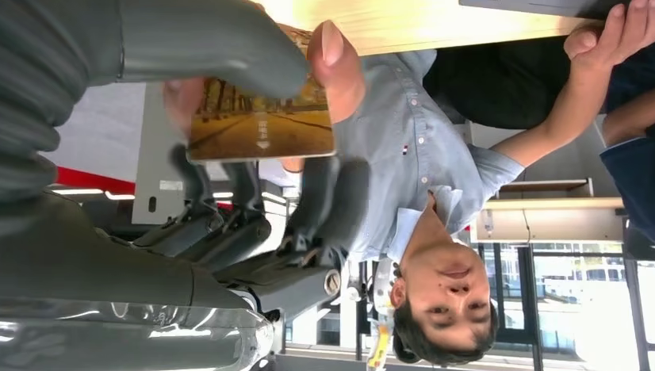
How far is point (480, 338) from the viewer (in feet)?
1.72

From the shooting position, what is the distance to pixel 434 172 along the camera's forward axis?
61.3cm

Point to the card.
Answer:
(262,124)

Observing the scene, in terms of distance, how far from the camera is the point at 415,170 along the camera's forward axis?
608mm

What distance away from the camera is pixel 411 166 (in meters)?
0.61

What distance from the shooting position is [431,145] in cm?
61.0

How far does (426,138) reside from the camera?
1.996 feet
